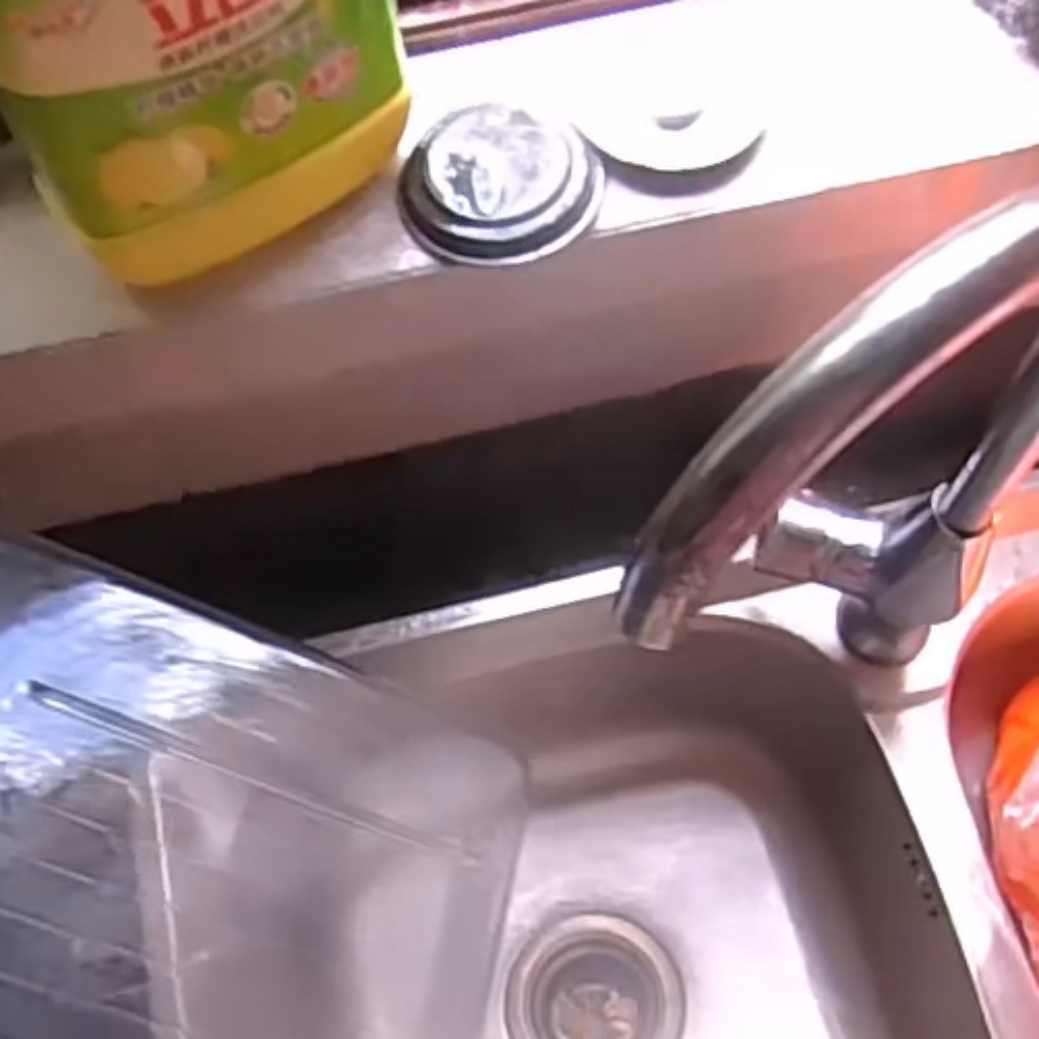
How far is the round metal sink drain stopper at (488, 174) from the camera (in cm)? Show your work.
Edges: (396, 181), (605, 181)
Physical size ≈ 8.6 cm
Size in pixels = 605 − 396 = 209 px
Focal length ≈ 1160 px
Distance from the camera = focal length × physical size ÷ size in pixels = 1160 × 8.6 ÷ 209 = 47.7 cm
